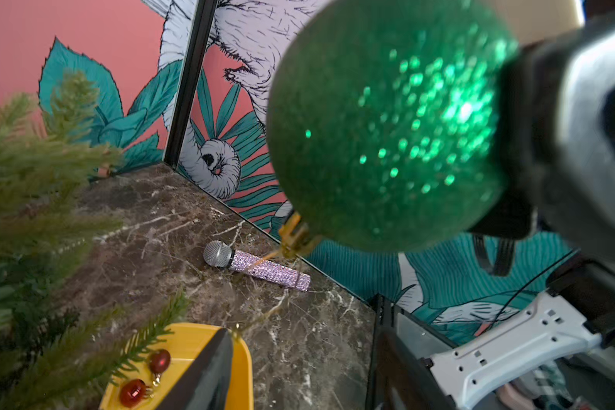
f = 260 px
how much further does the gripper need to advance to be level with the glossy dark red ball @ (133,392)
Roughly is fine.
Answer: 122 millimeters
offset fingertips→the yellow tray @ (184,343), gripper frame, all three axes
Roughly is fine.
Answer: 172 millimeters left, 265 millimeters down, 182 millimeters forward
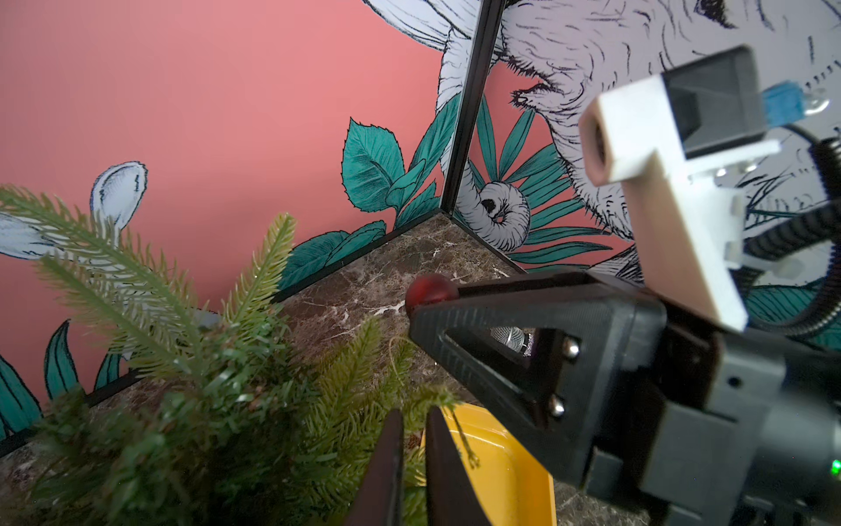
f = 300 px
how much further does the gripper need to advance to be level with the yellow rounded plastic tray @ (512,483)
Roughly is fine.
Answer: 165 millimeters
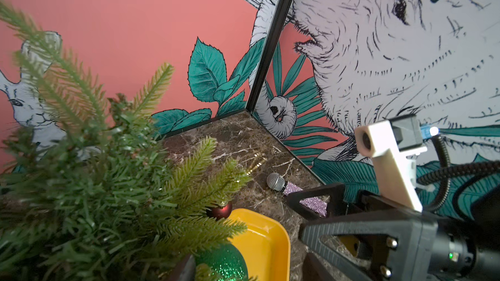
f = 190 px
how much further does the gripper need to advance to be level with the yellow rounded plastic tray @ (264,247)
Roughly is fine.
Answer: 264 millimeters
